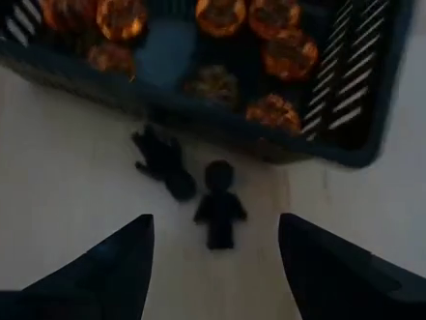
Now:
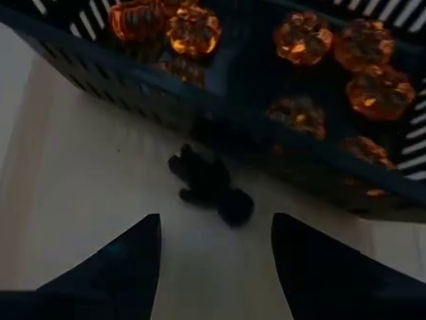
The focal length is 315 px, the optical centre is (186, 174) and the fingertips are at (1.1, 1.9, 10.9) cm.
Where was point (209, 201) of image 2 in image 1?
[156, 170]
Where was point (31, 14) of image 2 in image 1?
out of view
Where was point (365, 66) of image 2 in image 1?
[276, 32]
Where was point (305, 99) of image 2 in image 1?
[221, 67]
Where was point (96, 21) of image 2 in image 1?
[32, 15]
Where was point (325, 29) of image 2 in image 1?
[238, 2]
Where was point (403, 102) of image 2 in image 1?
[307, 62]
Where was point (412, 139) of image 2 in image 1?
[315, 92]
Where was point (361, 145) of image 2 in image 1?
[270, 104]
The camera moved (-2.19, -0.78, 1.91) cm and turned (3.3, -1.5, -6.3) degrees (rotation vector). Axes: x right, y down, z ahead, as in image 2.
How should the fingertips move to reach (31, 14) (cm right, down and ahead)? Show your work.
Same point in image 1: out of view, so can't triangulate
Depth by eye ≈ 9.9 cm
Right of the camera = (x − centre x) × depth / focal length = (31 − 186) × 9.9 / 315 = -4.9 cm
Down from the camera = (y − centre y) × depth / focal length = (14 − 174) × 9.9 / 315 = -5.0 cm
From the fingertips = (right, down, depth) − fingertips = (-4.9, -5.0, 9.9) − (1.1, 1.9, 10.9) = (-6.0, -6.9, -1.0) cm
Would the fingertips close on that exact spot? no
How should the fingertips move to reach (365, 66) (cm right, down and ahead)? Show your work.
Same point in image 1: (276, 32)
Lens distortion: small
Corrected for the turn = (276, 32) rotated by (-3.3, 1.5, 6.3) degrees = (297, 63)
Parallax in x = 297 − 365 = -68 px
Pixels from centre = 297 − 186 = 111 px
Depth = (focal length × move right − pixels from centre × move ahead) / parallax = (315 × (-2.19) − 111 × 1.91) / (-68) = (-689.85 − 212.01) / (-68) = -901.86 / (-68) = 13.3 cm
Right of the camera = (x − centre x) × depth / focal length = (365 − 186) × 13.3 / 315 = 7.6 cm
Down from the camera = (y − centre y) × depth / focal length = (66 − 174) × 13.3 / 315 = -4.6 cm
From the fingertips = (right, down, depth) − fingertips = (7.6, -4.6, 13.3) − (1.1, 1.9, 10.9) = (6.5, -6.5, 2.4) cm
Would the fingertips close on that exact spot? no
